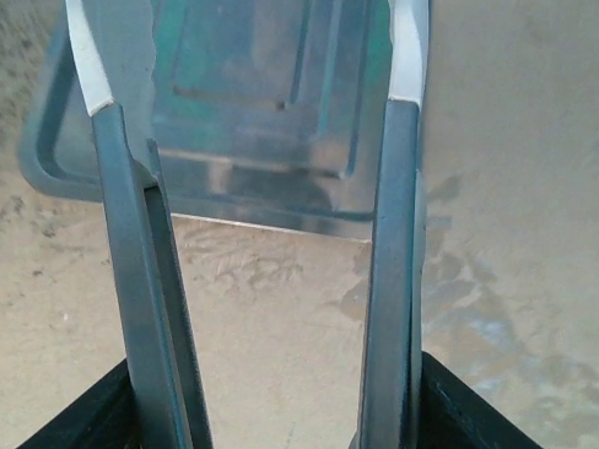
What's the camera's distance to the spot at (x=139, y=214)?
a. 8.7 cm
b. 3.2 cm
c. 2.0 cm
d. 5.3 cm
a.
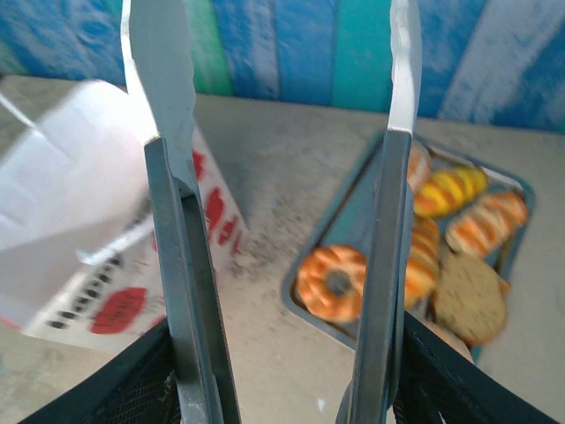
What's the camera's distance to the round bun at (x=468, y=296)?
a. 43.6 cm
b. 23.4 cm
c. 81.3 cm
a.
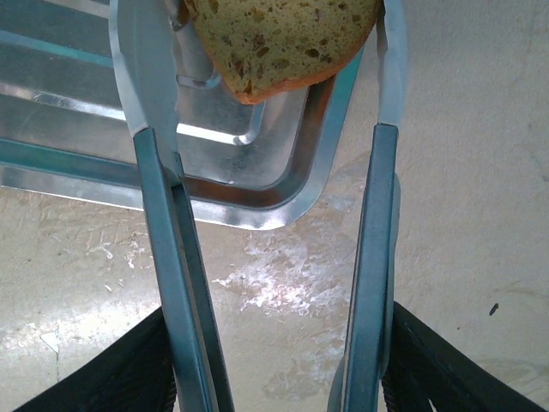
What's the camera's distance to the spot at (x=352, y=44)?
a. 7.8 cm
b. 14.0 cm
b.
